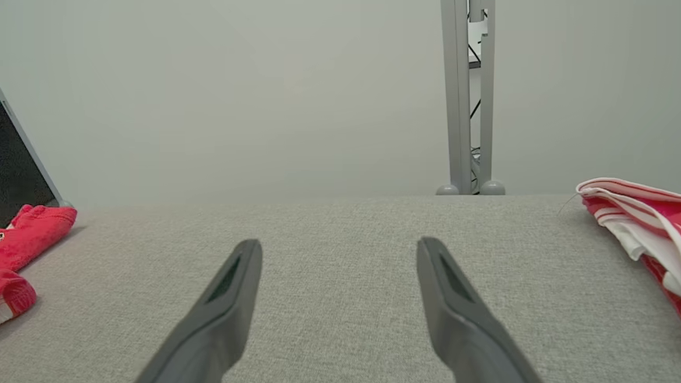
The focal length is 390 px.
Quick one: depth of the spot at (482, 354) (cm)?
7.1
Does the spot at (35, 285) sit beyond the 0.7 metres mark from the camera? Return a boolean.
false
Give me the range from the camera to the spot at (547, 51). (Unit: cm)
53.8
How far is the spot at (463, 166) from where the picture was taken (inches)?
25.5
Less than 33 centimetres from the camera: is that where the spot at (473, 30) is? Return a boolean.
false
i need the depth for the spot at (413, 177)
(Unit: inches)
26.7
